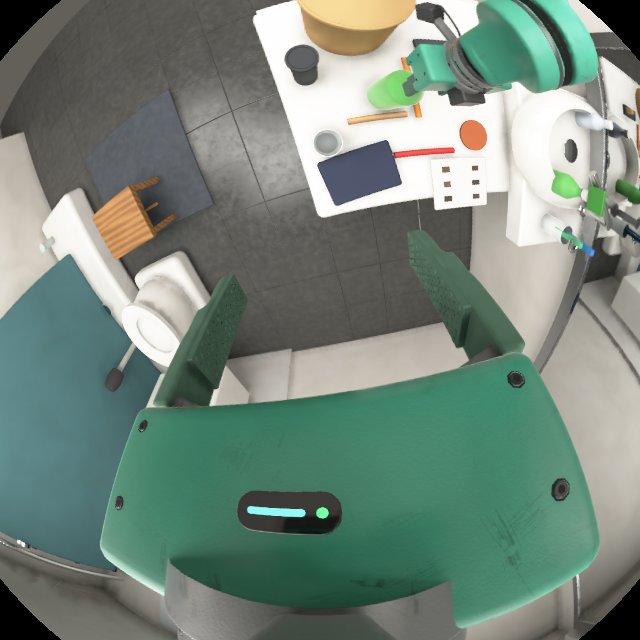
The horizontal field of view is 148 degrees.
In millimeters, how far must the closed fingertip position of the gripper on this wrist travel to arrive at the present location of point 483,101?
272

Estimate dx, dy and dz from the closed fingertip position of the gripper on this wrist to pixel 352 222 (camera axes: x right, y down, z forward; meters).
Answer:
(0.198, -0.566, 1.287)

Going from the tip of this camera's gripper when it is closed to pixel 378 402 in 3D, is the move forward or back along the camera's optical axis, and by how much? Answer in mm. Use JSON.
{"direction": "back", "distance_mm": 98}

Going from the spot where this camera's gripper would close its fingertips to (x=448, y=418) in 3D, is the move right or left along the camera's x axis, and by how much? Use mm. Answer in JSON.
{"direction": "right", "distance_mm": 23}

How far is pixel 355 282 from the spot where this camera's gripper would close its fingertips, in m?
1.610

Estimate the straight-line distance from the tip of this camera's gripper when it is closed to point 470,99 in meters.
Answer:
0.258

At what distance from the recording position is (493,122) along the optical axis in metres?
0.382

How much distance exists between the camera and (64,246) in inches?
45.24

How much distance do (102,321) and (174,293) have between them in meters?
0.862

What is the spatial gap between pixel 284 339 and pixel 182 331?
0.874 m

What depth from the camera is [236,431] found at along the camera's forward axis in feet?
0.158

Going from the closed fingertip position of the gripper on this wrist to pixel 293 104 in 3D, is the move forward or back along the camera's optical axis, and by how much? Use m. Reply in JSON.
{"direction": "forward", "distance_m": 0.263}

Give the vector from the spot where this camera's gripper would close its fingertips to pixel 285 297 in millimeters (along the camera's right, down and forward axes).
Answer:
(-254, -134, 1658)

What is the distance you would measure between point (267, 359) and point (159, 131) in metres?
1.949

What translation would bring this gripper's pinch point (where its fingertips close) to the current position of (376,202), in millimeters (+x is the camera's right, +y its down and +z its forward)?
(142, -266, 425)

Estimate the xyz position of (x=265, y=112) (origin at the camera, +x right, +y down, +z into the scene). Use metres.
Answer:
(-0.293, -1.116, 0.983)

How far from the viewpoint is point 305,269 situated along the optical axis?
165.0 cm

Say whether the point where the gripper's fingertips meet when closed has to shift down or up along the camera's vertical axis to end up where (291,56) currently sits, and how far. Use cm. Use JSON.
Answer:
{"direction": "up", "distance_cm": 42.1}

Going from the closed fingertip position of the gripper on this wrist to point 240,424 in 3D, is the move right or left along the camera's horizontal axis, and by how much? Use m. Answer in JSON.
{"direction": "left", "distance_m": 0.018}

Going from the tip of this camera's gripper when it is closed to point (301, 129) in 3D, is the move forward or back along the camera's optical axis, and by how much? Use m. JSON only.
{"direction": "forward", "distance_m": 0.305}
